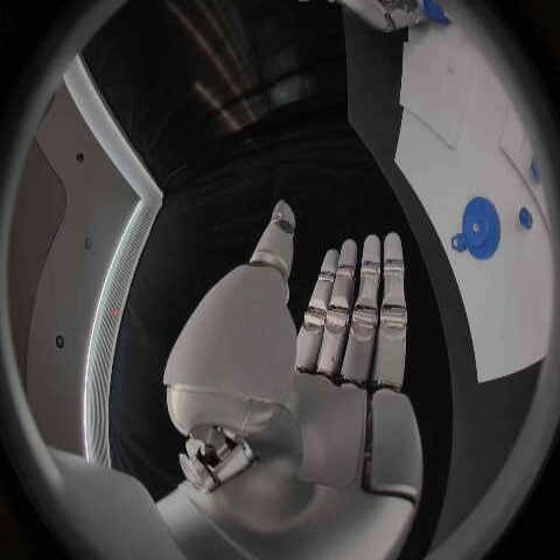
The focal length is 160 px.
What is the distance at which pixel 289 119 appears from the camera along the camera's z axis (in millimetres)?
1011

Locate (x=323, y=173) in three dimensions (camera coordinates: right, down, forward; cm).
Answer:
(27.8, -58.1, 95.4)

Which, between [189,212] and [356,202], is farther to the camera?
[189,212]

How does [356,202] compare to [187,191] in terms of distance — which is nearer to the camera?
[356,202]

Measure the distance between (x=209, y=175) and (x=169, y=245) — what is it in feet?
2.184

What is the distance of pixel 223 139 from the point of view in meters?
1.156

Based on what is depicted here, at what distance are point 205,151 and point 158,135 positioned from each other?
51.2 centimetres

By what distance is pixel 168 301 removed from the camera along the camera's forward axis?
1032 mm

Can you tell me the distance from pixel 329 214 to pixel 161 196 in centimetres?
199.4

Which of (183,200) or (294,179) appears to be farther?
(183,200)

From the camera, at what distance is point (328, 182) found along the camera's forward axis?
92.1 centimetres

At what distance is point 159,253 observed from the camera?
1254mm

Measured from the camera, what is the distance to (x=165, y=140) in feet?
3.557

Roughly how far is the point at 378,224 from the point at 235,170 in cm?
117.3

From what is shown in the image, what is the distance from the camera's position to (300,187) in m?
0.969

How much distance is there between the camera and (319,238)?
82.0 centimetres

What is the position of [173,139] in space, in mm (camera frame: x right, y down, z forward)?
(-1059, -1103, 1093)

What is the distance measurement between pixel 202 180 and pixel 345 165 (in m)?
1.332

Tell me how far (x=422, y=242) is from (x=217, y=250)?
1.065 m

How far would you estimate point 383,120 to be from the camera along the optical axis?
0.842ft

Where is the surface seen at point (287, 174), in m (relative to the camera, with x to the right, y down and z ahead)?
(0.037, -0.609, 1.035)
